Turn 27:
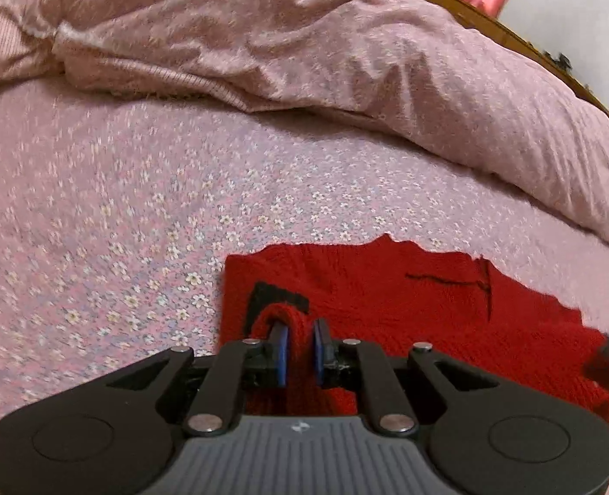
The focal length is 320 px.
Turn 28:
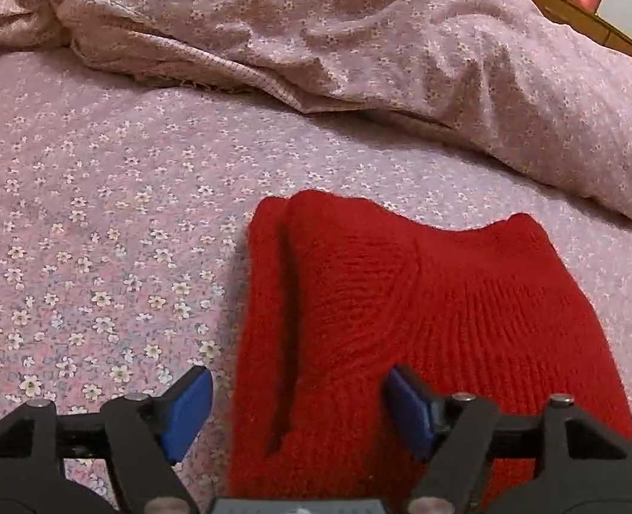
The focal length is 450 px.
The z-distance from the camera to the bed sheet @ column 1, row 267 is 9.1 in.
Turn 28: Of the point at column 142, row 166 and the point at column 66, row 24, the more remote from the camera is the point at column 66, row 24.
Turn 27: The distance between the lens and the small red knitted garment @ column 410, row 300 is 10.9 in.
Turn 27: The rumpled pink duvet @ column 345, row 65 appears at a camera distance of 13.6 in.
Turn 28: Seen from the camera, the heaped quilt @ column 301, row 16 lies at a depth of 17.6 in.
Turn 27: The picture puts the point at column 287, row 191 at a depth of 12.9 in.
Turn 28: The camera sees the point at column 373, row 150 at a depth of 18.0 in.
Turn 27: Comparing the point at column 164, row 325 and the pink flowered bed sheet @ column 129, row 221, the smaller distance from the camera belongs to the point at column 164, row 325.
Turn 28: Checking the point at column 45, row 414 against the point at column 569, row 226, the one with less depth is the point at column 45, row 414.
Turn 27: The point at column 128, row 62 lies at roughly 12.1 in from the camera.
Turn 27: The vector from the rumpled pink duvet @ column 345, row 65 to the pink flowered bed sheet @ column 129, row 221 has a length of 11.6 in.
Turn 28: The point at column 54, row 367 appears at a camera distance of 7.8 in.
